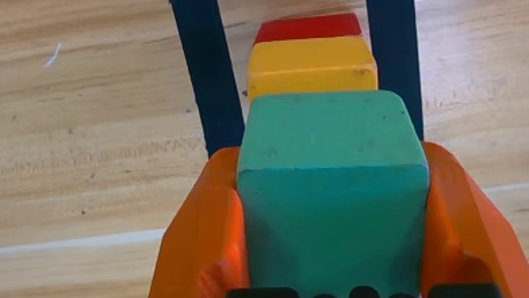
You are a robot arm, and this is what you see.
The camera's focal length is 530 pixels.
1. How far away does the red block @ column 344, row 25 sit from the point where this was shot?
212 mm
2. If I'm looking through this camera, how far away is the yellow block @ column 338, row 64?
152 mm
